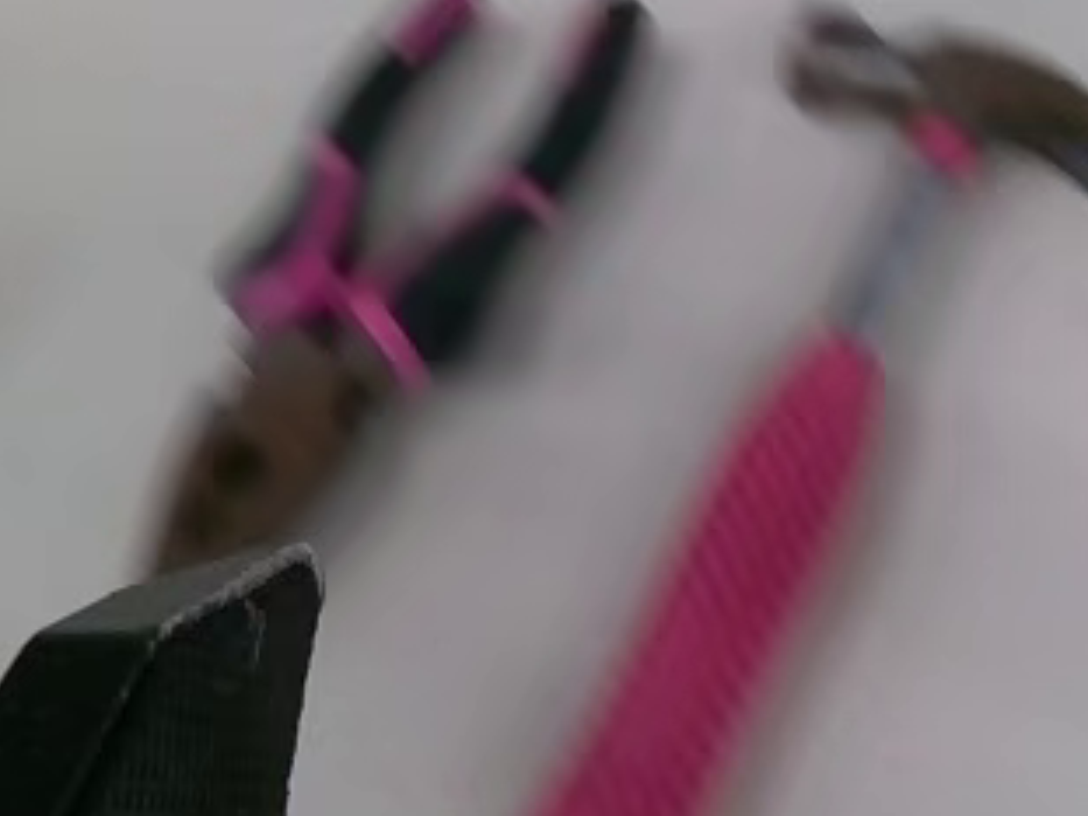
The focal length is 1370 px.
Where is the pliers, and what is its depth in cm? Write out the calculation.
Pixel: (348, 330)
Edges: (283, 210), (477, 335)
Span in pixels = √((477 - 283)² + (335 - 210)²) = 231 px
True span ≈ 4.0 cm
Distance = focal length · true span / span in pixels = 1370 · 4.0 / 231 = 23.7 cm
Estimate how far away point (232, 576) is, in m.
0.09
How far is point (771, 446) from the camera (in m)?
0.20
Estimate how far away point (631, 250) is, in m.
0.24
